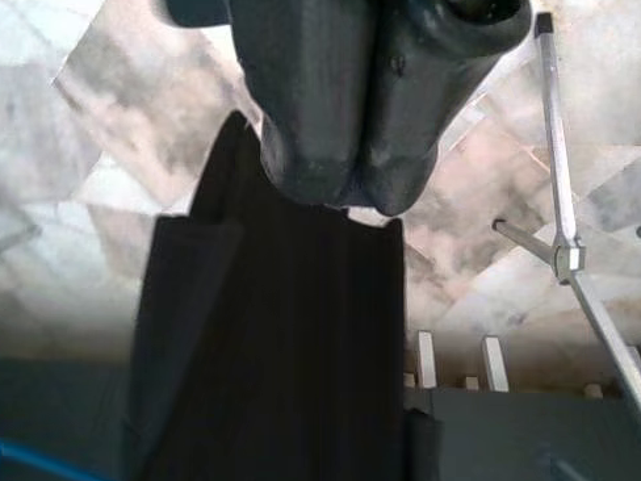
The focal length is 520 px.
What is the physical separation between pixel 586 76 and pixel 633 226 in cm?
39.1

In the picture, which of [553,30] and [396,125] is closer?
[396,125]

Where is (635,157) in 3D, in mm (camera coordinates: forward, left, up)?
(911, -565, 150)

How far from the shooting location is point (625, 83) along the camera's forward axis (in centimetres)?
81.2

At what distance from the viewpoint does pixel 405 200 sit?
0.093 metres

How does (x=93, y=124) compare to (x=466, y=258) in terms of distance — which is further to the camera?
(x=466, y=258)

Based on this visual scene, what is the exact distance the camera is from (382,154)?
0.077 metres

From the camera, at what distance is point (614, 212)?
1.009m

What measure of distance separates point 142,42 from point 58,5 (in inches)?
4.78

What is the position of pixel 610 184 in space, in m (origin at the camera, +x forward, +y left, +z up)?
(0.959, -0.545, 0.105)

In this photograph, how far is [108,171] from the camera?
3.106ft

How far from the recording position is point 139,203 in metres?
0.996

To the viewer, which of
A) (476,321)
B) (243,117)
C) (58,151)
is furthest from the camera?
(476,321)

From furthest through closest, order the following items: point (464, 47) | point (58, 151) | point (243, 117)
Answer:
point (58, 151) → point (243, 117) → point (464, 47)

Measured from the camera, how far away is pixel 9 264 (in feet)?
3.692

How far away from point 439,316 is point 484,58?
4.104 ft

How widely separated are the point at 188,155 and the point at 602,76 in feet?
2.280

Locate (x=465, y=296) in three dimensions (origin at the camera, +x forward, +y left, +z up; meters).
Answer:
(1.212, -0.339, -0.129)

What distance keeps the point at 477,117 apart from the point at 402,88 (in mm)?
862

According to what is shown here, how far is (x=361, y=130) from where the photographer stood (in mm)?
77

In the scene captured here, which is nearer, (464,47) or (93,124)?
(464,47)

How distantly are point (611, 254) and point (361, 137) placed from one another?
3.919 feet

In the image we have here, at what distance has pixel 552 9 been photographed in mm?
734
